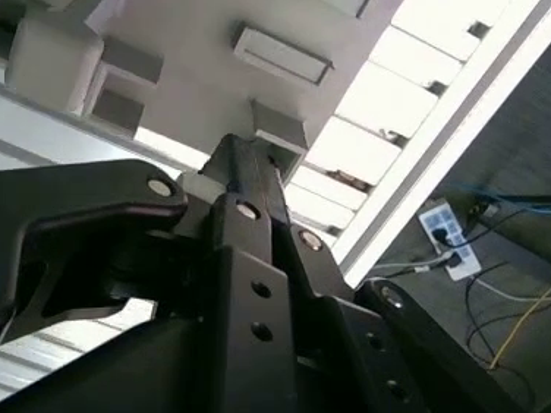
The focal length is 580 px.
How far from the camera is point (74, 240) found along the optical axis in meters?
0.10

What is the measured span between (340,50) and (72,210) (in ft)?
0.90

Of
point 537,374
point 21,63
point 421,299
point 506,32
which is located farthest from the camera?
point 537,374

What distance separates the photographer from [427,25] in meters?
0.35

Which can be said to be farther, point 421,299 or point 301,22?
point 421,299

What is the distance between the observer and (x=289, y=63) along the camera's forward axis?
336mm

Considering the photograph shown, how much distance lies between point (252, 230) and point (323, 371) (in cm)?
3.2

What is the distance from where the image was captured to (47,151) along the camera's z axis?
0.37 m

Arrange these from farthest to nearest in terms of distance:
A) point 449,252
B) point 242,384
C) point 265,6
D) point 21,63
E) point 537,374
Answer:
1. point 537,374
2. point 449,252
3. point 265,6
4. point 21,63
5. point 242,384

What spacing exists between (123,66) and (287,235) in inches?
8.28

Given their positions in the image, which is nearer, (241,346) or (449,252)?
(241,346)

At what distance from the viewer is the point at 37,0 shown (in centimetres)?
31.3

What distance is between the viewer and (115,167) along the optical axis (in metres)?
0.11

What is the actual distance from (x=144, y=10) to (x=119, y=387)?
28.8 centimetres

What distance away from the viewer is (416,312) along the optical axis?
124 mm

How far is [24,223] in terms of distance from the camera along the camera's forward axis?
8.4cm

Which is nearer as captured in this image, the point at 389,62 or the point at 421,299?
the point at 389,62

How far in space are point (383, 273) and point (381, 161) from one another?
1.16 meters

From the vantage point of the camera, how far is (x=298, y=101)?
14.11 inches

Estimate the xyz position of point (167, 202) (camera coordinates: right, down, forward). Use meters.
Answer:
(-0.021, -0.001, 0.110)

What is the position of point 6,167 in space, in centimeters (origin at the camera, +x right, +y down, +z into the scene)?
(-18.3, -2.7, 37.7)

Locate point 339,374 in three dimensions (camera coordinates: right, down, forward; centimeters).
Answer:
(1.0, 2.7, 9.4)

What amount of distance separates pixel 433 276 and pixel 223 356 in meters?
1.51
